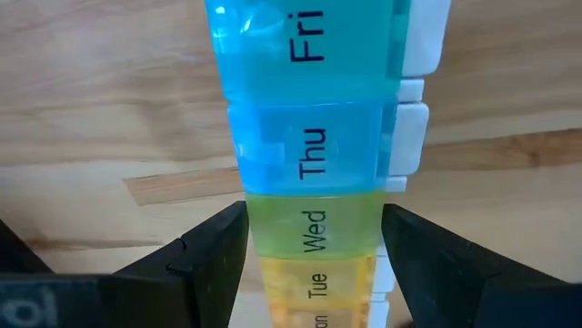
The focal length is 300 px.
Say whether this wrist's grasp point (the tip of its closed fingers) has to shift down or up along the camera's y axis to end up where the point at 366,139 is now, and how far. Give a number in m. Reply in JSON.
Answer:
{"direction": "up", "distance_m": 0.026}

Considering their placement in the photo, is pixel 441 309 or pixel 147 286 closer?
pixel 147 286

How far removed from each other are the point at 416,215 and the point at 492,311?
38mm

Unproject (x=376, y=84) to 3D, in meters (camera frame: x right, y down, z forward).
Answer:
(0.021, -0.020, 0.073)

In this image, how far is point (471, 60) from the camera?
0.306ft

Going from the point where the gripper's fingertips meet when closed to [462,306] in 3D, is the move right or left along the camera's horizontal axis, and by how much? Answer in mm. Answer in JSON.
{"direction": "right", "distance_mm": 28}

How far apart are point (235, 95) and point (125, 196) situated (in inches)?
3.82

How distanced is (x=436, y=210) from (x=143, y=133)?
0.427 feet

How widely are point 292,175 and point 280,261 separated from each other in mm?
36

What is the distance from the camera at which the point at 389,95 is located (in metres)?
0.07

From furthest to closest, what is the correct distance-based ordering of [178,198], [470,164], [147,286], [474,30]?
1. [178,198]
2. [470,164]
3. [474,30]
4. [147,286]

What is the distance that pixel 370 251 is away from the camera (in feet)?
0.34

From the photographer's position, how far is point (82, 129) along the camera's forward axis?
119 mm

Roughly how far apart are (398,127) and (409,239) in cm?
3.4

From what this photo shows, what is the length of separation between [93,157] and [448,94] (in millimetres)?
144

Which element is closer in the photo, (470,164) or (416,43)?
(416,43)

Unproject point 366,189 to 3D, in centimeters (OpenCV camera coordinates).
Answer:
(2.2, 0.7, 9.0)

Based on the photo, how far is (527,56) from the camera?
0.09 metres

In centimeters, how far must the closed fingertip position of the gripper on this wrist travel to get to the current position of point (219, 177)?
4.9

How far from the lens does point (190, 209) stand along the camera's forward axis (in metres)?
0.14

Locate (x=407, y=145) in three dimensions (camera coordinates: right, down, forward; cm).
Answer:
(3.4, -0.6, 8.8)

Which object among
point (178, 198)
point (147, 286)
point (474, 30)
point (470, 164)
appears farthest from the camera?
point (178, 198)

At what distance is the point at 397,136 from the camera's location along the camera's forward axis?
8.6 centimetres

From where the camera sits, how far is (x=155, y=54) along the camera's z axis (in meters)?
0.10

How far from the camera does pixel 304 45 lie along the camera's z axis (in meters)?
0.07

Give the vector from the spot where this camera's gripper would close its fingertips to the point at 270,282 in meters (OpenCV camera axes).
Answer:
(-0.019, 0.026, 0.004)

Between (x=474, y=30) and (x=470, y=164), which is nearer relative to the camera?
(x=474, y=30)
